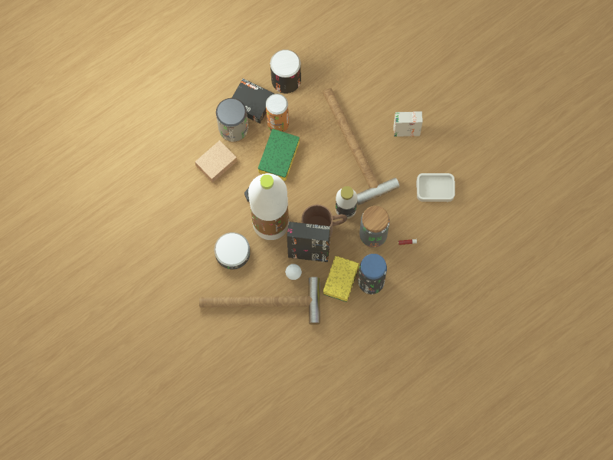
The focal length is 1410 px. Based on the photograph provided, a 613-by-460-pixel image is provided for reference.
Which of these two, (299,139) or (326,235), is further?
(299,139)

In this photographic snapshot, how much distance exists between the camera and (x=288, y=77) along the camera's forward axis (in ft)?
11.174

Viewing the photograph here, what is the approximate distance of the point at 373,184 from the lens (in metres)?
3.405

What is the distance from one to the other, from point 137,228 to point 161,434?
505 mm

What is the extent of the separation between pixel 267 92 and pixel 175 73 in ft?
0.804

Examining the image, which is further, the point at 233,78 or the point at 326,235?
the point at 233,78

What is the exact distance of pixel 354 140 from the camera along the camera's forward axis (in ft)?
11.281

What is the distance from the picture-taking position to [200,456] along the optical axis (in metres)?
3.239

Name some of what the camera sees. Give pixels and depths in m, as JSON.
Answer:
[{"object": "bottle", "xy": [346, 202], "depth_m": 3.308}, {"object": "box", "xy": [408, 123], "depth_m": 3.387}]

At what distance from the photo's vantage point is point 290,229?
321.2 centimetres

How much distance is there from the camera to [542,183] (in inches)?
135.04

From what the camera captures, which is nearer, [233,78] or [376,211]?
[376,211]

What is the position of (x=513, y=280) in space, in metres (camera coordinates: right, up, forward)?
(0.495, -0.120, 3.359)

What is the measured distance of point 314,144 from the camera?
136.34 inches

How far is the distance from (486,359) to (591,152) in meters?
0.585

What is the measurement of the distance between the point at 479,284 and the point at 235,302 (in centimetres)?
58.3

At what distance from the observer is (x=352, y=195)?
3292 mm

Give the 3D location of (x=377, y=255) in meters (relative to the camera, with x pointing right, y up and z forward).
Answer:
(0.163, -0.059, 3.227)
